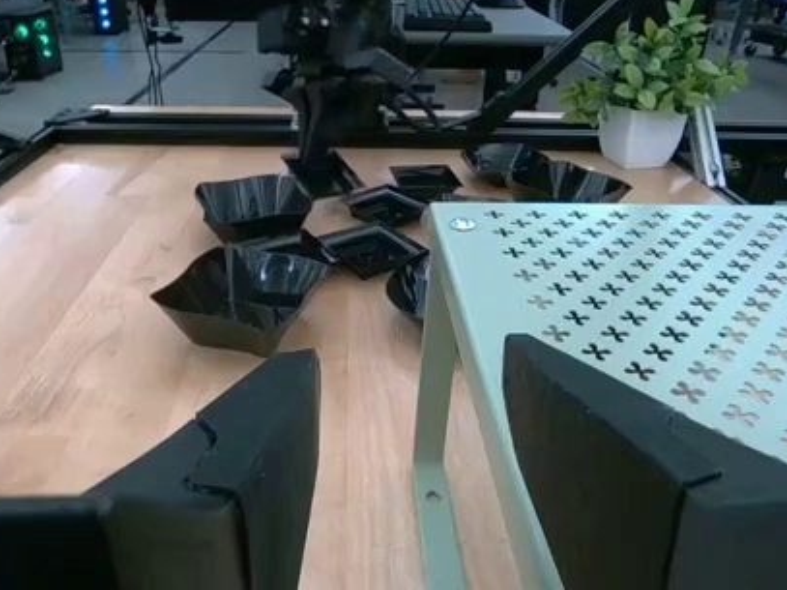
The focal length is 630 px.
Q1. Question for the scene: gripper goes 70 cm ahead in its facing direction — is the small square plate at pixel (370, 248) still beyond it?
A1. No

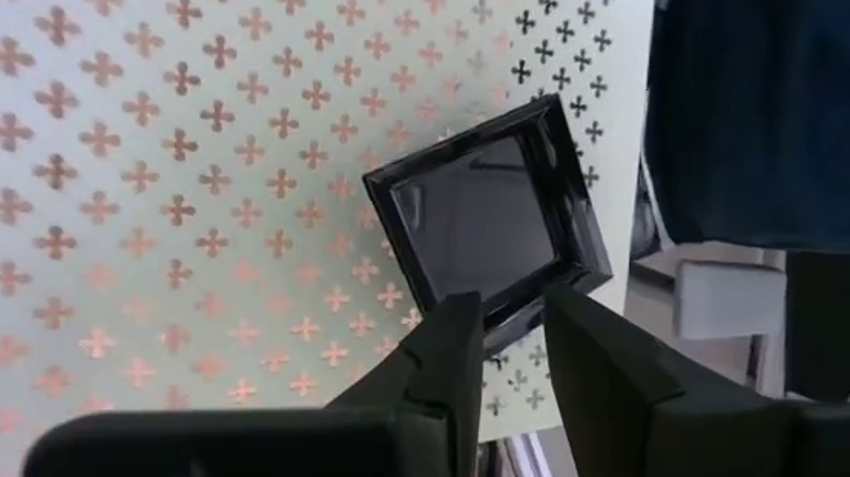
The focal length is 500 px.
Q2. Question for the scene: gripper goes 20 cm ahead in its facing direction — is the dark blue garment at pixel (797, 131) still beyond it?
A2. Yes

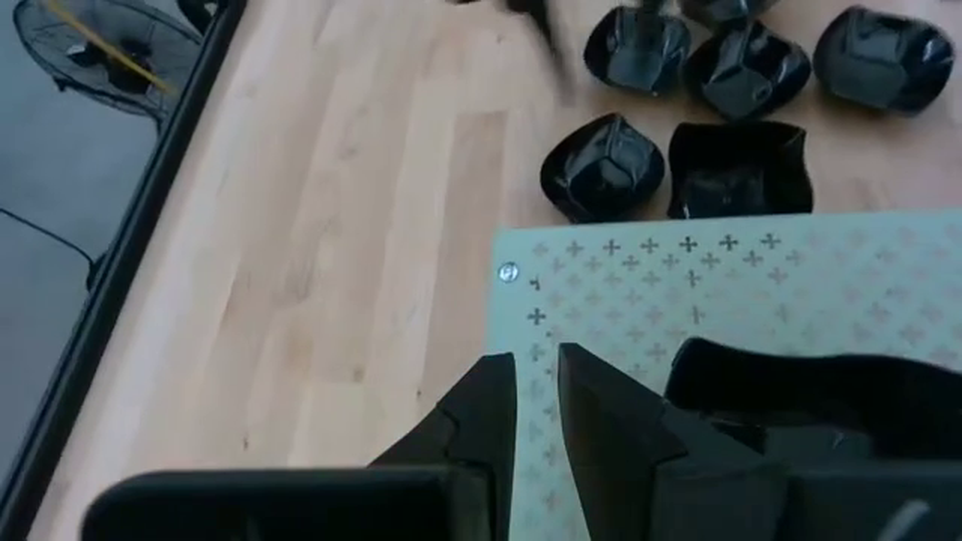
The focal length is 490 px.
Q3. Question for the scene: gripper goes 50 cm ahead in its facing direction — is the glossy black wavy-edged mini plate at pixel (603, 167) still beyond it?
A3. No

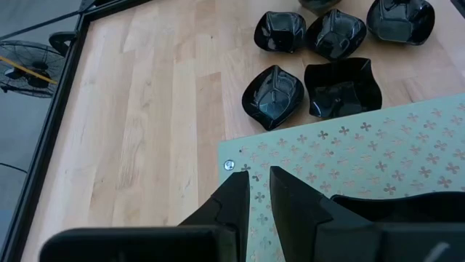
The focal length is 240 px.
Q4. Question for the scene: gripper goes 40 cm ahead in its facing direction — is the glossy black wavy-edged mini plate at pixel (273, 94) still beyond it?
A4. No

